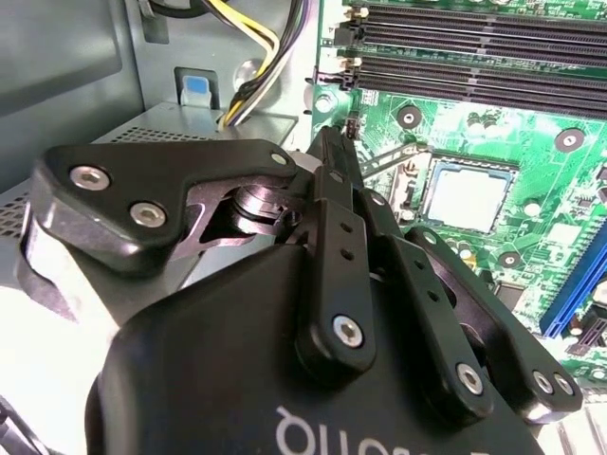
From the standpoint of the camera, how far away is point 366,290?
0.081m

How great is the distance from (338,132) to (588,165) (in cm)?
12.5

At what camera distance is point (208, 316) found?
0.215 ft

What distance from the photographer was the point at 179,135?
191 mm

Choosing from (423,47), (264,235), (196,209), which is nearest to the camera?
(196,209)

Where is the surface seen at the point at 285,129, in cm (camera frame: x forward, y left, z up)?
(20.2, 0.8, 5.2)

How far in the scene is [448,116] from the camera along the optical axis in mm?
184

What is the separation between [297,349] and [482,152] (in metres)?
0.164

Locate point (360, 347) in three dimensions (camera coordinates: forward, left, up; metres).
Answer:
(0.067, -0.011, -0.022)

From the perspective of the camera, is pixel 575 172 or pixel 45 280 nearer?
pixel 45 280

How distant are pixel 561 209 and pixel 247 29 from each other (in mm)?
180

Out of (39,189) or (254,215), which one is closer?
(39,189)

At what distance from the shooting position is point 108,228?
0.226 feet

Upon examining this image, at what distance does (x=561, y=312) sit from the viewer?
22.1cm

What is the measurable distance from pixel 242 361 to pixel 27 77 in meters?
0.161

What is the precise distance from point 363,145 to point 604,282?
0.157 m

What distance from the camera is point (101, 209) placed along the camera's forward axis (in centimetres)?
7.0

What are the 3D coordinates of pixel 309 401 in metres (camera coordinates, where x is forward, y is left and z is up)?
(0.061, -0.001, -0.029)

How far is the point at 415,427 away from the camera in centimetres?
6.6

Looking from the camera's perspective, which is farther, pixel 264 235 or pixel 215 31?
pixel 215 31

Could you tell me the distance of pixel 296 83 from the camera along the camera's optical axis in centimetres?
20.2

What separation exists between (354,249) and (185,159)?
0.156 ft

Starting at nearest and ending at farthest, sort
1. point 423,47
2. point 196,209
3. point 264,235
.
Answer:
point 196,209
point 264,235
point 423,47
